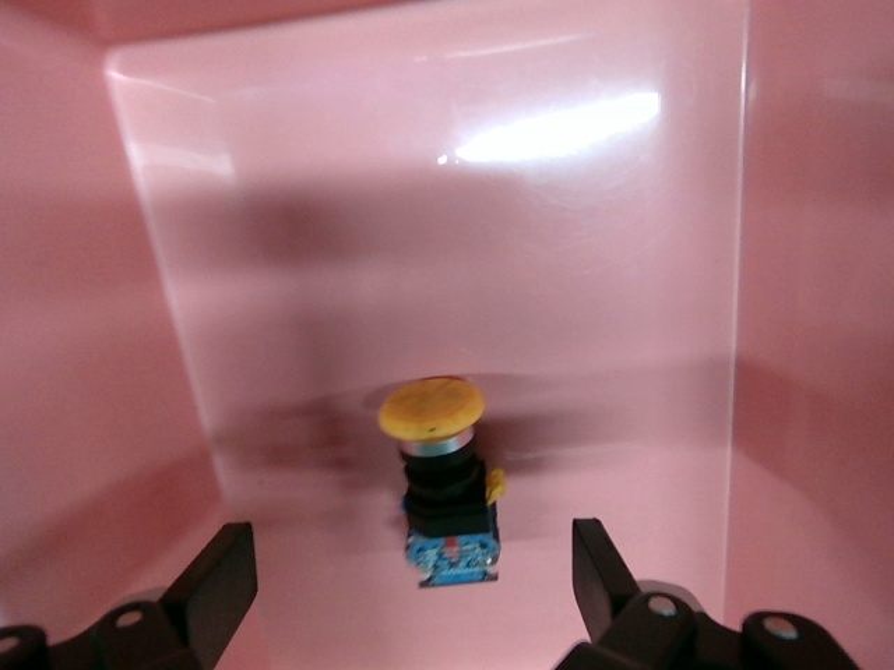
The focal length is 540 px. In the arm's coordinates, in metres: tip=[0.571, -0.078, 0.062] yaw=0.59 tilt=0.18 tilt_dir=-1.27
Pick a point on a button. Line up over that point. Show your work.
Button: at (439, 473)
Where the gripper would land: (424, 477)
Gap right in the picture ≈ 0.005 m
Gap up in the picture ≈ 0.002 m
Picture right, in the arm's axes = (cos(yaw), sin(yaw)) = (cos(0.59), sin(0.59)) = (0.831, 0.556)
Picture up, in the arm's axes = (-sin(yaw), cos(yaw)) = (-0.556, 0.831)
Move = gap right × picture right + gap up × picture up = 0.005 × (0.831, 0.556) + 0.002 × (-0.556, 0.831) = (0.003, 0.004) m
New position = tip + move = (0.571, -0.078) + (0.003, 0.004) = (0.574, -0.074) m
Length of the move = √(0.003² + 0.004²) = 0.005 m
Already lined up (within 0.02 m)? 0.005 < 0.02, so yes
